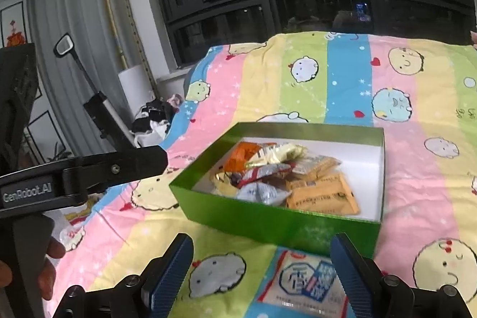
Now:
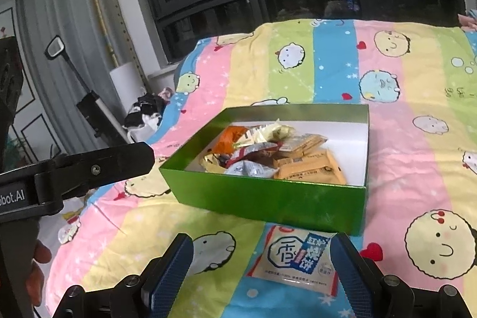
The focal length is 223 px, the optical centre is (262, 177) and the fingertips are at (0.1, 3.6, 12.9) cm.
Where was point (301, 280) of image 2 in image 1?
[311, 307]
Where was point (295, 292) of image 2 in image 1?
out of view
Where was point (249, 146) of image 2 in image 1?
[262, 166]
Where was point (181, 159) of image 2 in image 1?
[191, 174]
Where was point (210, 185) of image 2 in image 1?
[221, 205]
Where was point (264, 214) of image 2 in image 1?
[275, 238]
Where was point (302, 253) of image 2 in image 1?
[313, 281]
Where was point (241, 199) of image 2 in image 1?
[252, 221]
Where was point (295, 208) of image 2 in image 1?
[307, 234]
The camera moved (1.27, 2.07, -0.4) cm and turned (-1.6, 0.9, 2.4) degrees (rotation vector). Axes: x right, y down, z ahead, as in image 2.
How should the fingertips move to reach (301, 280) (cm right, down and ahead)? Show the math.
Match in image 1: (311, 307)
Lens distortion: too large to triangulate
Depth by eye ≈ 18.8 cm
Right of the camera ≈ 3.6 cm
Down from the camera ≈ 9.5 cm
Offset = (right, down, depth) − fingertips = (3.6, 9.5, 18.8) − (0.1, 3.6, 12.9) = (3.5, 5.9, 5.9) cm
Between the fingers? no
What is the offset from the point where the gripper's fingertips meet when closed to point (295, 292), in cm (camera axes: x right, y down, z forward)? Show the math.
Match in image 1: out of view, so can't triangulate
Depth by eye ≈ 18.9 cm
Right of the camera ≈ 3.1 cm
Down from the camera ≈ 11.0 cm
Offset = (right, down, depth) − fingertips = (3.1, 11.0, 18.9) − (0.1, 3.6, 12.9) = (3.0, 7.4, 6.0) cm
Between the fingers? no
